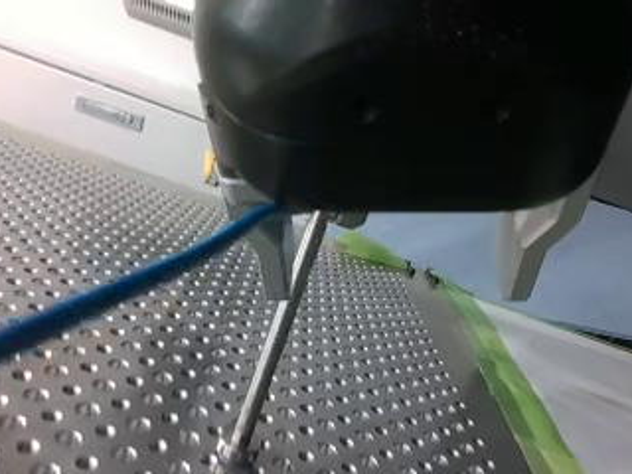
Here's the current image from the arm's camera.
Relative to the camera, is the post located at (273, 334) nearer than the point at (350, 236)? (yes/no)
yes
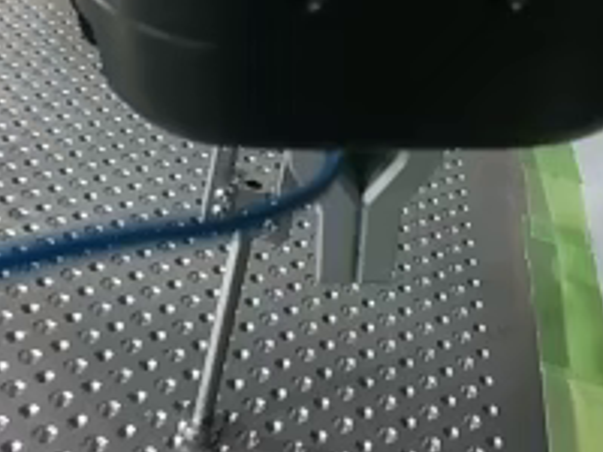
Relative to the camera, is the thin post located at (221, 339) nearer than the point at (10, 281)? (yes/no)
yes
